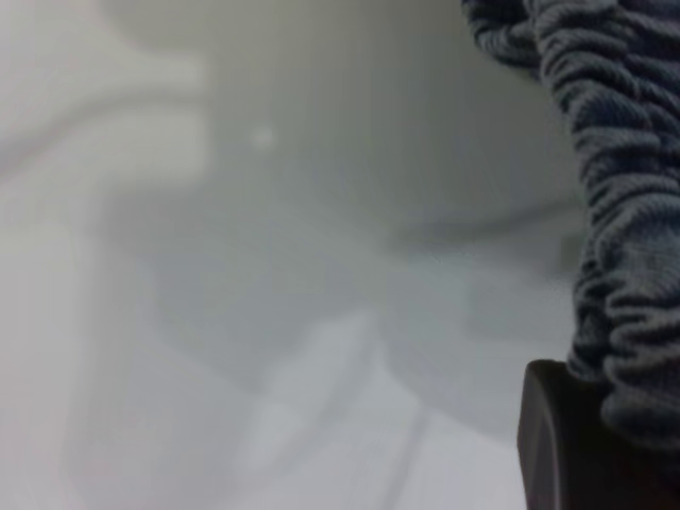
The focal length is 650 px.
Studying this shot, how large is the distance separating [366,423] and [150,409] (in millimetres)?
74

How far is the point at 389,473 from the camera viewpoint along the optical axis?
234 millimetres

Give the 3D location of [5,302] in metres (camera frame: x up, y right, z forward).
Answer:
(-0.012, -0.106, 0.204)

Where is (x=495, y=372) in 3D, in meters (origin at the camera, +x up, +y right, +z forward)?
(-0.041, 0.055, 0.242)

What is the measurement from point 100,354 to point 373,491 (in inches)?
4.18

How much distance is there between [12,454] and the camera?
21.2 centimetres

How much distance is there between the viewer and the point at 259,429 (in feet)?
0.739

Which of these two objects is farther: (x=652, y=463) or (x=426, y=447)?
(x=426, y=447)

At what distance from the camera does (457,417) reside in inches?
9.40

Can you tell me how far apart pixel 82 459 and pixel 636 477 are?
18.4 centimetres

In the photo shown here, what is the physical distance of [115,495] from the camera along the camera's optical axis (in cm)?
22.1

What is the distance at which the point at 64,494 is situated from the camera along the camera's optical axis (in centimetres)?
21.8

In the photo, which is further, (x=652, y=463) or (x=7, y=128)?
(x=7, y=128)

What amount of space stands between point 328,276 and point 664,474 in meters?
0.142

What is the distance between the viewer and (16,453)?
21.2 cm

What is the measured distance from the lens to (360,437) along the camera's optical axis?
230 mm
